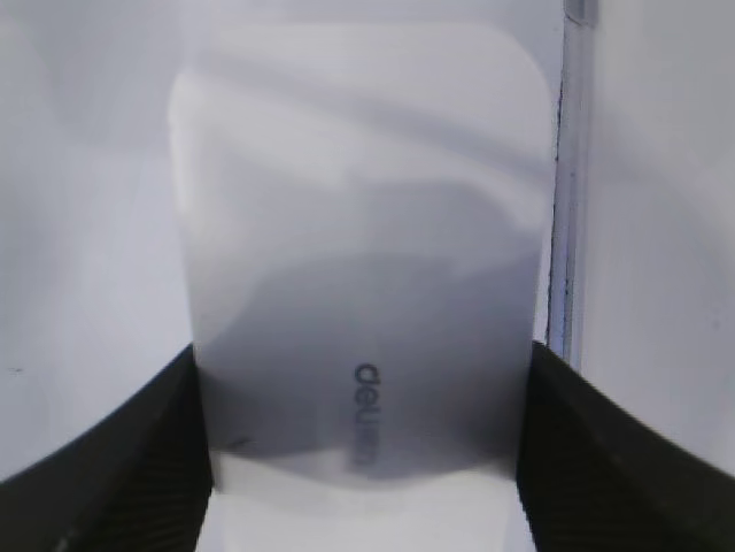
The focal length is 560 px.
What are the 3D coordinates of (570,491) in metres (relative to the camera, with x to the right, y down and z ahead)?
(0.030, 0.035, 0.085)

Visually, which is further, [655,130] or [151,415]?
[655,130]

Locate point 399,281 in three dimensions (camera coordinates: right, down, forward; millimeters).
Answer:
(5, 4, 96)

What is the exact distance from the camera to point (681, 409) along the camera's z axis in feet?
1.13

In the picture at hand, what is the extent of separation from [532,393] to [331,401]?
0.118 ft

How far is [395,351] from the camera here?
0.329ft

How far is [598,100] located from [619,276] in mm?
110

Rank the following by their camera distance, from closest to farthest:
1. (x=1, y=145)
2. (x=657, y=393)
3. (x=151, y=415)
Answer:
1. (x=151, y=415)
2. (x=1, y=145)
3. (x=657, y=393)

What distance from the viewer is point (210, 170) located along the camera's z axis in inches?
3.67

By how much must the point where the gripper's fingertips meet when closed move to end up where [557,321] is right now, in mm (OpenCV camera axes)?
(111, 14, 211)

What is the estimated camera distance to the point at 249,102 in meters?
0.09

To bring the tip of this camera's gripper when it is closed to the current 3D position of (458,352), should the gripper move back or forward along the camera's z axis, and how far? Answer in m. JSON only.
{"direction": "back", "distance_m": 0.020}

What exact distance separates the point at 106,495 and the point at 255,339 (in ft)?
0.12

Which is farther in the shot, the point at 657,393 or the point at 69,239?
the point at 657,393

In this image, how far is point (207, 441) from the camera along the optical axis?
10.5 centimetres

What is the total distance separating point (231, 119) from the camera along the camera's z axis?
0.299 feet

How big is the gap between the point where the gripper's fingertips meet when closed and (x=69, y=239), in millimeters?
240

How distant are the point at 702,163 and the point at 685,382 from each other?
5.42 inches

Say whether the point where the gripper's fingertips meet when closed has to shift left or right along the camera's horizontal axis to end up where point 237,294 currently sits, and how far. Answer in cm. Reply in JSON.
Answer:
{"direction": "left", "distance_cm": 2.2}

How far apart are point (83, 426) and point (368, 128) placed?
0.27m

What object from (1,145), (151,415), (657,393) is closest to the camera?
(151,415)

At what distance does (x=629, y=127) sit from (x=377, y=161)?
1.038 ft

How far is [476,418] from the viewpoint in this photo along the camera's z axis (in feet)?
0.35

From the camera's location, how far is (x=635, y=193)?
1.156 feet

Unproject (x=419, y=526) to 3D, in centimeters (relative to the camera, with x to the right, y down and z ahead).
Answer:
(1.0, 5.6, 11.6)

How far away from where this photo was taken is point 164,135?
0.31 meters

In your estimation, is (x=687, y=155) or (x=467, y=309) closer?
(x=467, y=309)
